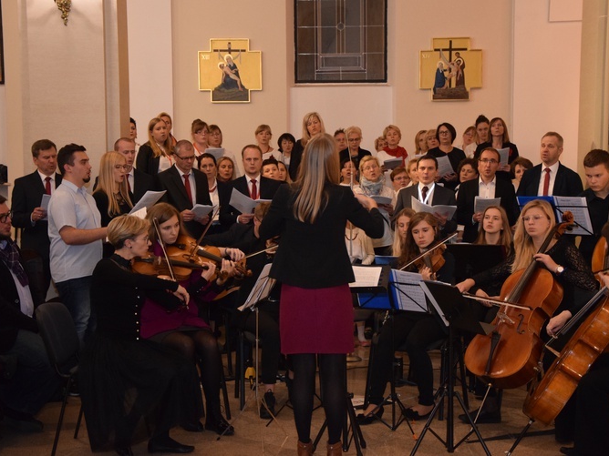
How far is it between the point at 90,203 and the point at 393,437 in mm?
2599

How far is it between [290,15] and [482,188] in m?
5.85

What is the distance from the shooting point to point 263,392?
5.38 metres

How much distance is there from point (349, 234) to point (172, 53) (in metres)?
6.14

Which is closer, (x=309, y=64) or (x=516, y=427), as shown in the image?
(x=516, y=427)

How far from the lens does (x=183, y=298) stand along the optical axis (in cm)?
454

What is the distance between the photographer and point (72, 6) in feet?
21.0

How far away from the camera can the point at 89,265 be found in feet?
17.6

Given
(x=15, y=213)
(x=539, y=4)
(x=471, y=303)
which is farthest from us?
(x=539, y=4)

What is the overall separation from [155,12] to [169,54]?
24.6 inches

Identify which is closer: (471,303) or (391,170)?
(471,303)

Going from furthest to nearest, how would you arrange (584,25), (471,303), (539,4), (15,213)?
(539,4) > (584,25) > (15,213) > (471,303)

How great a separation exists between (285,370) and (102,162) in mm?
2024

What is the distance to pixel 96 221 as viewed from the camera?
5.39 m

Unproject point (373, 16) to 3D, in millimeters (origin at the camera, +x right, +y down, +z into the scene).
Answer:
(1041, -3197, 11645)

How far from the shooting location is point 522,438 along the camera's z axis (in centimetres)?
455

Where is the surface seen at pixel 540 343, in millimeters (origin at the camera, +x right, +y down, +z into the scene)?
(1322, 649, 4309)

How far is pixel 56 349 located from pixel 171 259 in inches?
34.3

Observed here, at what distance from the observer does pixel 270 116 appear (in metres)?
11.3

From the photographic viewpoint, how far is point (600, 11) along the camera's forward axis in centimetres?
718

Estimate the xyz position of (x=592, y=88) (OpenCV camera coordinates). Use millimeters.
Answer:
(2735, -1326, 7300)

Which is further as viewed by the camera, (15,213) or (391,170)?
(391,170)

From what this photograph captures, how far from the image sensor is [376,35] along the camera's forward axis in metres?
11.7
